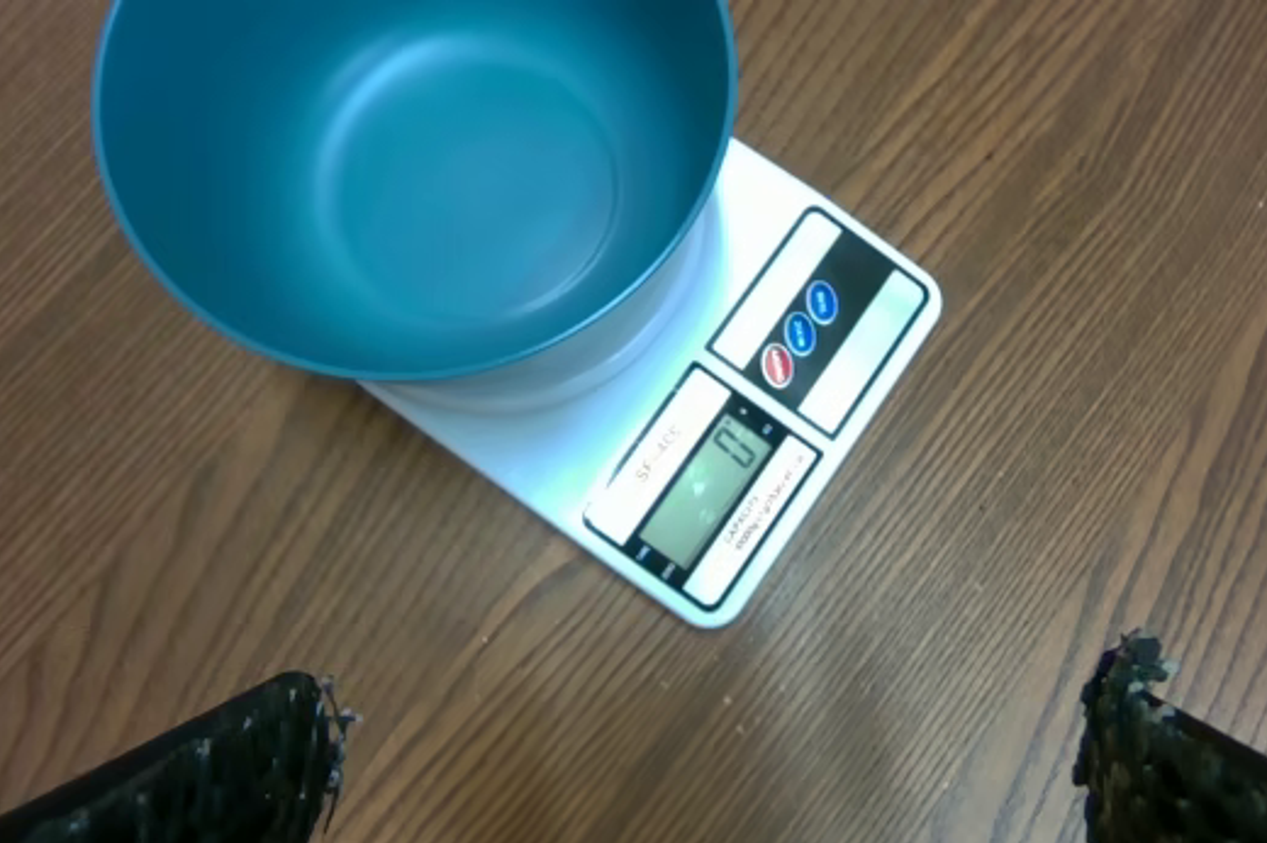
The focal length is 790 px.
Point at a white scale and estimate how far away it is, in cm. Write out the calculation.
Location: (668, 434)
Edge pixels: (541, 514), (788, 175)
Size in pixels = √((788 - 541)² + (514 - 175)²) = 419 px
Real size ≈ 15.0 cm
Distance from the camera = focal length × real size / size in pixels = 790 × 15.0 / 419 = 28.3 cm
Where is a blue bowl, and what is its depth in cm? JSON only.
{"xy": [408, 171], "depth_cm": 26.7}
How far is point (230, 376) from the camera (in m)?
0.29
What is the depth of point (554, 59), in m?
0.28
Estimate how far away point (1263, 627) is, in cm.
28.4
